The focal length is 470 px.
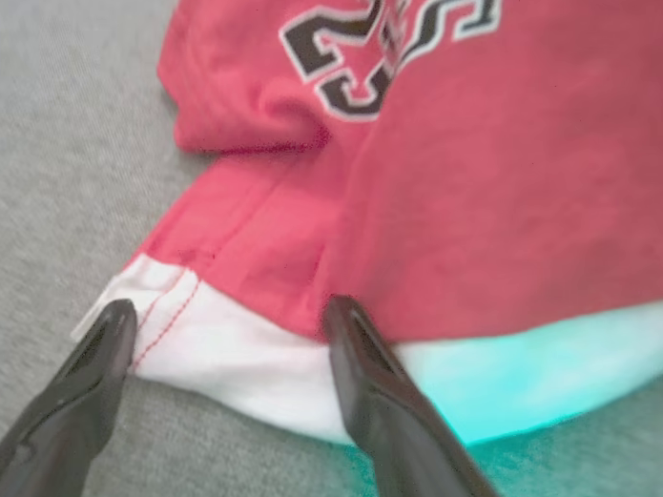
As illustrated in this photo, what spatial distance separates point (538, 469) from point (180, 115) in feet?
0.384

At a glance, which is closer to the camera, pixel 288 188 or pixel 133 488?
pixel 133 488

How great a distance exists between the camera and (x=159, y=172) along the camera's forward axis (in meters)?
0.129

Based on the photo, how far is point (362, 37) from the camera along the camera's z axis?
12.3 centimetres

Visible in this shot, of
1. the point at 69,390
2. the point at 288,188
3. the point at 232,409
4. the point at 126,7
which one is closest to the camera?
the point at 69,390

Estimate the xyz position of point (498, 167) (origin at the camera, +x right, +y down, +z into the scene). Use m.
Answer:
(0.030, -0.015, 0.096)

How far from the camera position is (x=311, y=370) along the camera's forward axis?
9.9 centimetres

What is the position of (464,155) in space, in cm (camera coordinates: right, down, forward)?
(2.4, -1.7, 9.6)

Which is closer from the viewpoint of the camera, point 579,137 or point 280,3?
point 579,137

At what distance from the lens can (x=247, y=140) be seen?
12.5 cm

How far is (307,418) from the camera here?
0.093 metres

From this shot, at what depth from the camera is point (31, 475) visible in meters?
0.057

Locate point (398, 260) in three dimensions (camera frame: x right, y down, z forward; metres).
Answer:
(0.013, 0.003, 0.100)

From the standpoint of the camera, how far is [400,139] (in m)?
0.097

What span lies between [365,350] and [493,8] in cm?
6.6

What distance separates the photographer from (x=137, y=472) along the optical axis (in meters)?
0.086

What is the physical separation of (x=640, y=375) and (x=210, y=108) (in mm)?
112

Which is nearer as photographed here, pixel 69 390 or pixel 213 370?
pixel 69 390

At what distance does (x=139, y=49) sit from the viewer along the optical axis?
0.531 feet

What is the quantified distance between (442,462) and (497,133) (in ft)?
0.192

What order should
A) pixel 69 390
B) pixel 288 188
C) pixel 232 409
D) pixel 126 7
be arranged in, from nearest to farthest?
pixel 69 390, pixel 232 409, pixel 288 188, pixel 126 7

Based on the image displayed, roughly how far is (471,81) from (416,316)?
0.148 feet

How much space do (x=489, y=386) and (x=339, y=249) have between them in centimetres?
4.0
